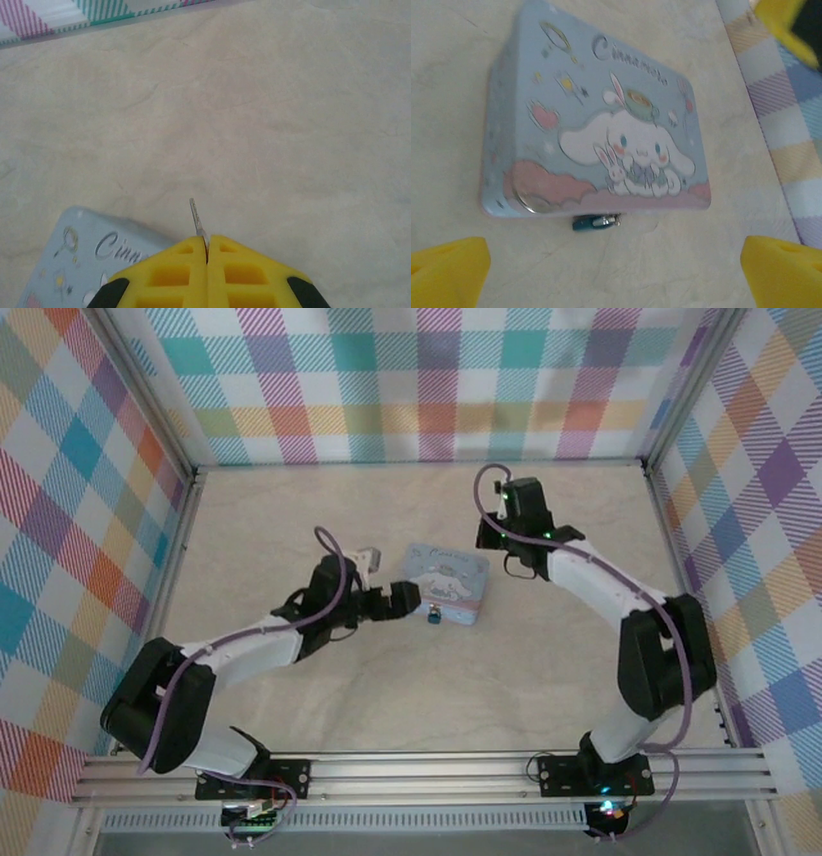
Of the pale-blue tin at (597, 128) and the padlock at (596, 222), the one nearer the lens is the pale-blue tin.
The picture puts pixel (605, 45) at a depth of 18.0 centimetres.
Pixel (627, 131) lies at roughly 17.3 centimetres from the camera.
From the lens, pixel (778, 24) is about 16.9 centimetres away.
